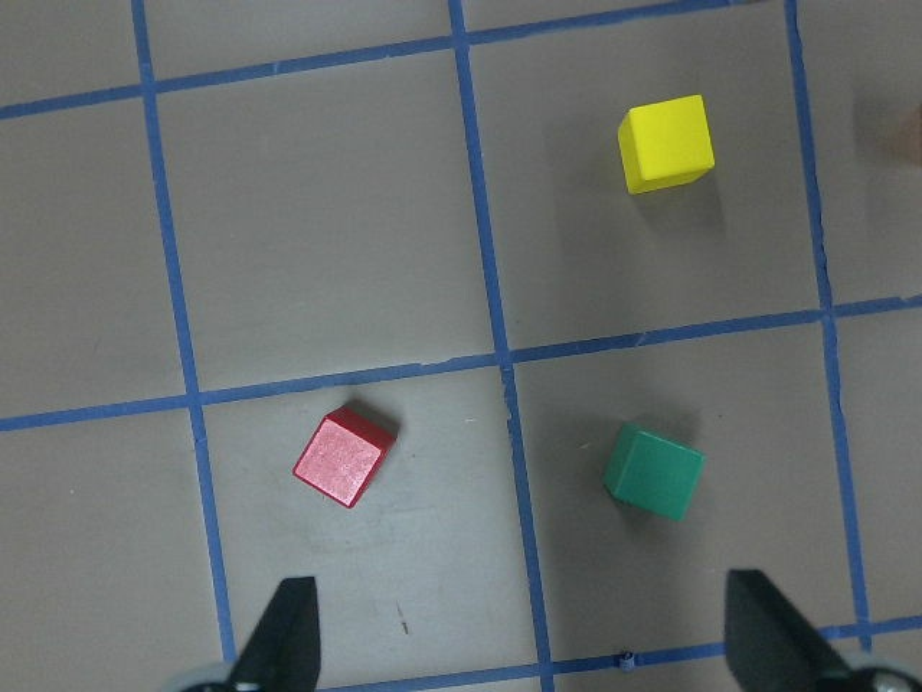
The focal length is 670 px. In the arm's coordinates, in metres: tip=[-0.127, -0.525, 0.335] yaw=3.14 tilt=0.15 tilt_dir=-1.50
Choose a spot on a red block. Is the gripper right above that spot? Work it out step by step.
Red block: pixel (340, 460)
Spot straight below the gripper: (491, 440)
Gap right in the image ≈ -0.105 m
Gap up in the image ≈ -0.007 m
Image right, in the arm's axes = (cos(yaw), sin(yaw)) = (cos(3.14), sin(3.14)) = (-1.000, 0.002)
Image up, in the arm's axes = (-sin(yaw), cos(yaw)) = (-0.002, -1.000)
Move = gap right × image right + gap up × image up = -0.105 × (-1.000, 0.002) + (-0.007) × (-0.002, -1.000) = (0.105, 0.007) m
Target = tip + move = (-0.127, -0.525) + (0.105, 0.007) = (-0.022, -0.518) m
Length of the move = √(0.105² + 0.007²) = 0.105 m
Lined up (within 0.02 m)? 0.105 ≥ 0.02, so no
